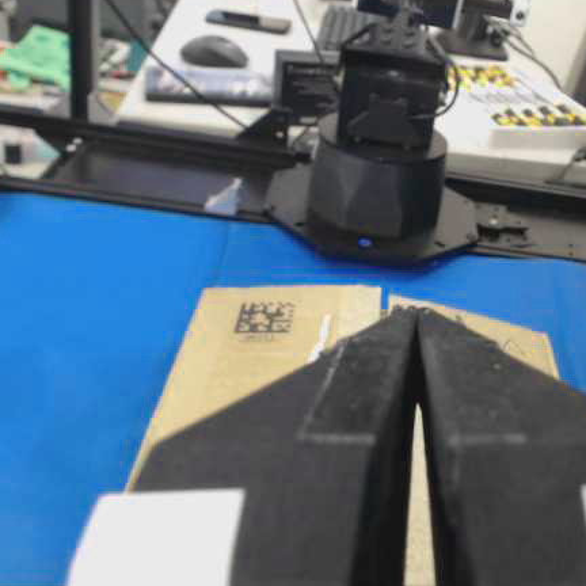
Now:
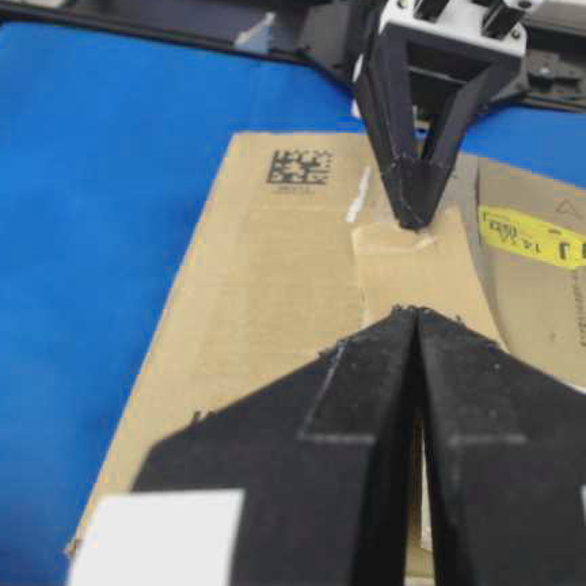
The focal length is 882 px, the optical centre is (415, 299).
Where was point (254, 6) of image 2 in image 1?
[222, 172]
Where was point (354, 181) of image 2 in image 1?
[315, 328]
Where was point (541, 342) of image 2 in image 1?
hidden
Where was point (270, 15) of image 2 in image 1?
[237, 180]
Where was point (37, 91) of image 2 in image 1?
[17, 256]
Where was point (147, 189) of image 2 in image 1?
[121, 343]
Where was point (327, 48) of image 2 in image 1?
[291, 207]
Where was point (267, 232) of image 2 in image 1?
[235, 378]
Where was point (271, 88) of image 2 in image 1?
[239, 247]
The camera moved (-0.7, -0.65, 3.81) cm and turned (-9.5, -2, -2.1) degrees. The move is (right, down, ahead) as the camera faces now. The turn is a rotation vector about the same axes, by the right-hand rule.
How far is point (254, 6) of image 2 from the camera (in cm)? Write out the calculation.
Same point in image 1: (222, 172)
Lens distortion: small
Without the rotation = (222, 172) rotated by (9.5, 2, 2.1) degrees = (255, 12)
Shift in y = 12 - 6 = 6 px, too small to triangulate
Estimated depth: about 86.1 cm
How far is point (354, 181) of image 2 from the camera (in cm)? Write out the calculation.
Same point in image 1: (315, 328)
Lens distortion: small
Without the rotation = (315, 328) rotated by (9.5, 2, 2.1) degrees = (347, 178)
Shift in x = 347 - 354 = -7 px, too small to triangulate
Estimated depth: about 43.9 cm
